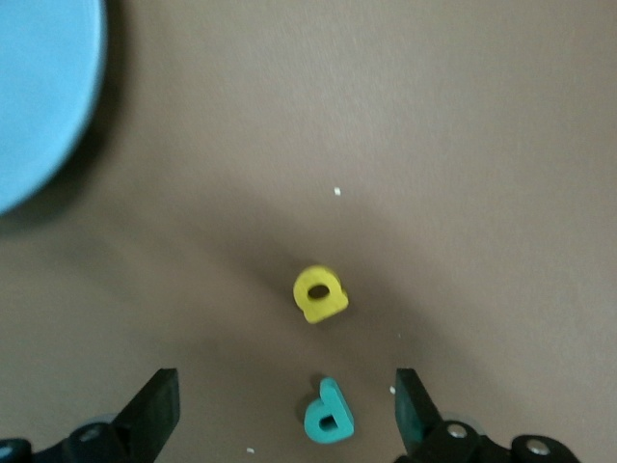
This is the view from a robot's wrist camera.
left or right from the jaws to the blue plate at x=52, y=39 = left
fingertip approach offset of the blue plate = 0.022 metres
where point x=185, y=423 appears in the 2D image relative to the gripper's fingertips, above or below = below
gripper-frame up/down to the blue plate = up: 0.153 metres
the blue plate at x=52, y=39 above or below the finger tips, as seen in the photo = above
